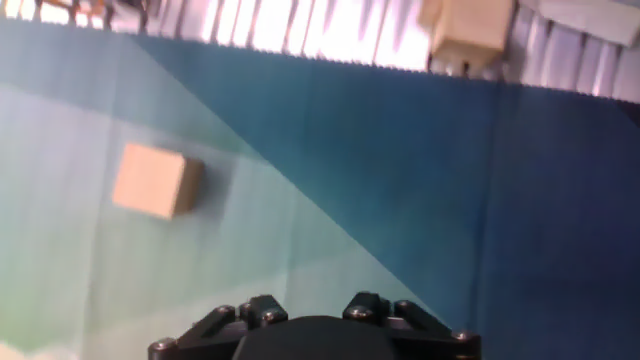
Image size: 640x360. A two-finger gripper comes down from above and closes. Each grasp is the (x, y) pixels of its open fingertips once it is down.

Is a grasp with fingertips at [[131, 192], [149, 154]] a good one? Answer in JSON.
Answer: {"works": false, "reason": "too_narrow"}

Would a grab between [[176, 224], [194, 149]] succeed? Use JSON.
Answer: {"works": true}

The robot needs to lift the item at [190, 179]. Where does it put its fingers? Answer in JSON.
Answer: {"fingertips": [[139, 142], [178, 219]]}

